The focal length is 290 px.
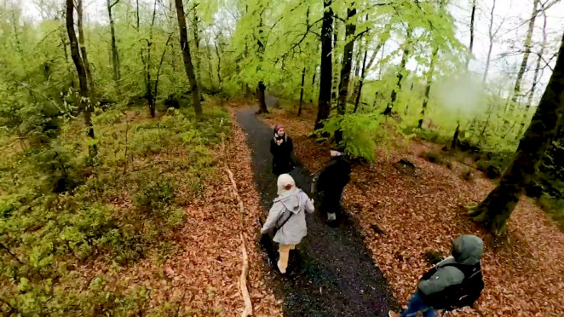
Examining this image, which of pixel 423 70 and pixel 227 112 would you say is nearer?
pixel 423 70

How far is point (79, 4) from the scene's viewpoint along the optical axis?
16.8m

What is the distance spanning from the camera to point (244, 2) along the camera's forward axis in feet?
39.2

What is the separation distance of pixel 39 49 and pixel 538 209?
25085 millimetres

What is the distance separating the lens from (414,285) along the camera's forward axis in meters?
6.17

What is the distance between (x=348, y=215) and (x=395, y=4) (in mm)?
5287

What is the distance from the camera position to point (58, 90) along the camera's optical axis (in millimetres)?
14627

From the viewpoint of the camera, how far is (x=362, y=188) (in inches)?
373

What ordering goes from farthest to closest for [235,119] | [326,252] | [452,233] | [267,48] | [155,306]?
[235,119]
[267,48]
[452,233]
[326,252]
[155,306]

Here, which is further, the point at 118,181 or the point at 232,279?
the point at 118,181

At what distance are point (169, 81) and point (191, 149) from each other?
7.71 metres

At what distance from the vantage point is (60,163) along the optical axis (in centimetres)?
794

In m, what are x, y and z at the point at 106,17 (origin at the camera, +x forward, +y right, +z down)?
(22.73, -13.86, -11.11)

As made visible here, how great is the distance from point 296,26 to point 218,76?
17151 mm

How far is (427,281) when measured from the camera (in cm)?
428

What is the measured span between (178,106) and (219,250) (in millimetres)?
14134

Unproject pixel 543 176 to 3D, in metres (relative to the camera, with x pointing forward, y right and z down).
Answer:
(13.02, 11.13, 0.80)

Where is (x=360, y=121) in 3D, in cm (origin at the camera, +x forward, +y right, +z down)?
(866, 227, -107)

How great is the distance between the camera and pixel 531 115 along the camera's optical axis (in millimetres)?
14568

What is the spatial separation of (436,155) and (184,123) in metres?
12.4

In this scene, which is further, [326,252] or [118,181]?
[118,181]

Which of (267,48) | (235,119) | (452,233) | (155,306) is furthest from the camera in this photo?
(235,119)

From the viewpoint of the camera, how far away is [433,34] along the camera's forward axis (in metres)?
6.83
